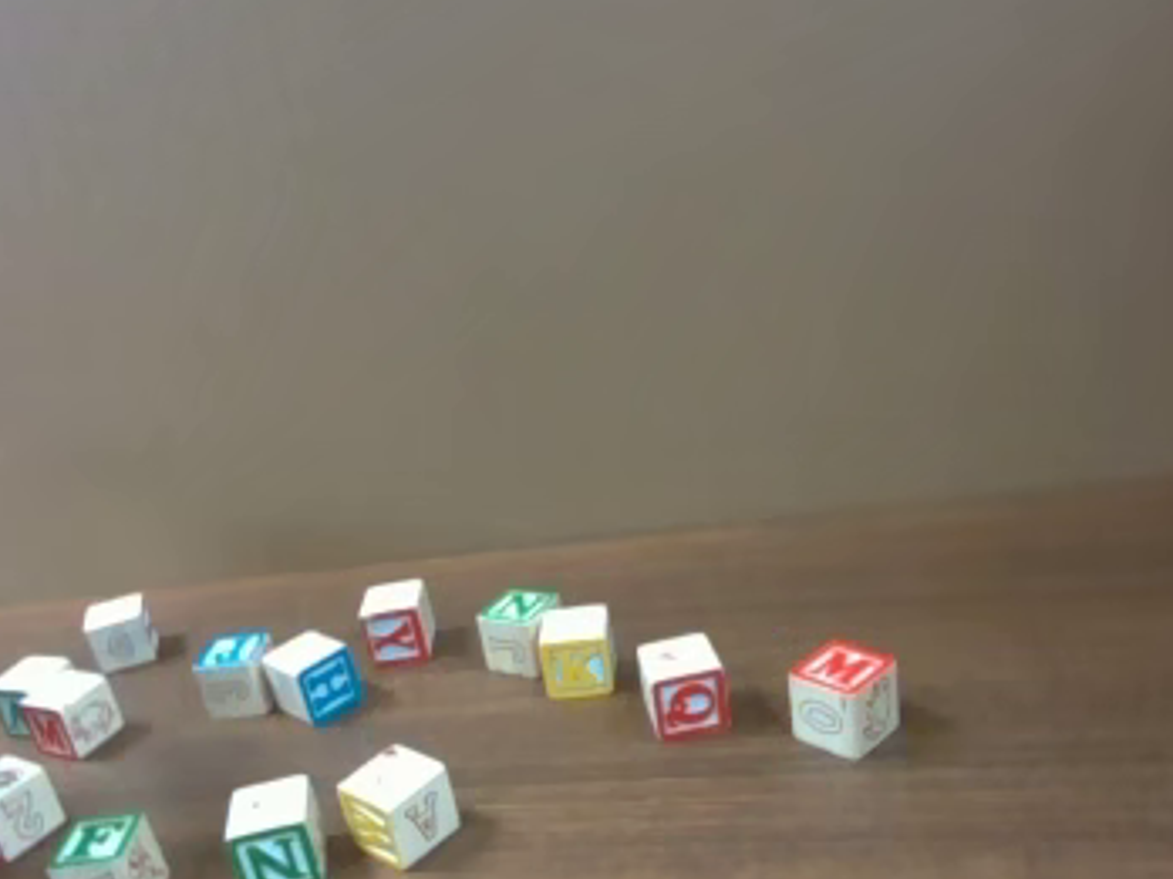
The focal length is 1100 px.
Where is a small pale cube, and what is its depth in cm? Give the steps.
Location: (274, 823)
Edge pixels: (226, 845), (323, 829)
Span in the image = sqrt((323 - 226)^2 + (845 - 829)^2) = 98 px
True span ≈ 3.4 cm
Depth = focal length * true span / span in the image = 1100 * 3.4 / 98 = 38.2 cm
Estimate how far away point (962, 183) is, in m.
0.520
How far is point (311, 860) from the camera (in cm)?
39.3
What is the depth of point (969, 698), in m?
0.428
